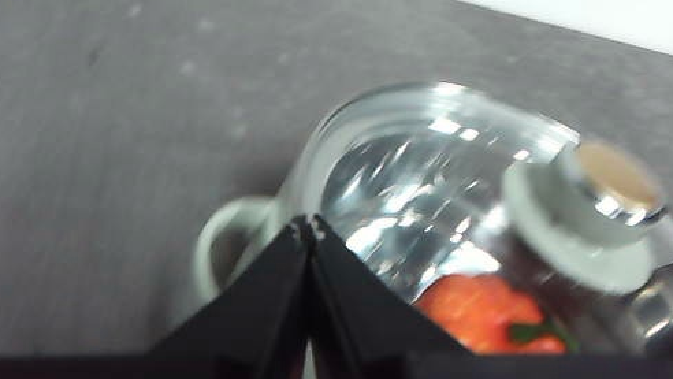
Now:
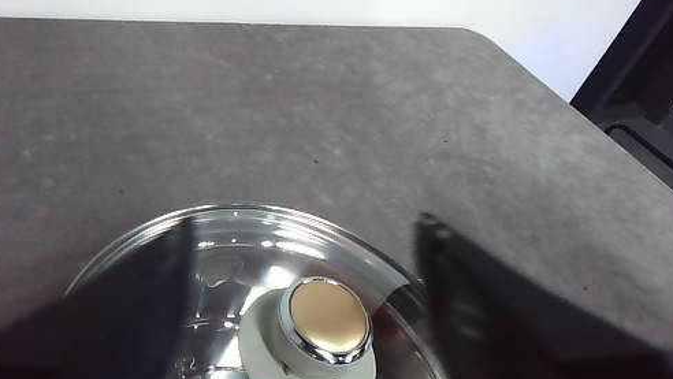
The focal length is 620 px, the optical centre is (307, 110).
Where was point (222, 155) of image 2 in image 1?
hidden
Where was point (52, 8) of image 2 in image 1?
out of view
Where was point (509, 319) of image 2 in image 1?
on the gripper
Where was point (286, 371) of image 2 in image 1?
[553, 222]
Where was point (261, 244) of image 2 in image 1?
[512, 153]
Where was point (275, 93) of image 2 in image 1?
[516, 75]
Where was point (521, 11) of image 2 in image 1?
out of view
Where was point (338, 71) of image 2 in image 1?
[586, 74]
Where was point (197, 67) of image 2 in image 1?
[442, 33]
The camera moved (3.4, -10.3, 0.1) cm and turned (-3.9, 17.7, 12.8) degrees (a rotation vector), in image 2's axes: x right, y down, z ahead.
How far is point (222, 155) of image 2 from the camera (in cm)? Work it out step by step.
Match in image 1: hidden, so can't triangulate
Estimated depth ≈ 65.9 cm
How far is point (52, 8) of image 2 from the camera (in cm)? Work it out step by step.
Match in image 1: out of view, so can't triangulate
Estimated depth ≈ 74.0 cm
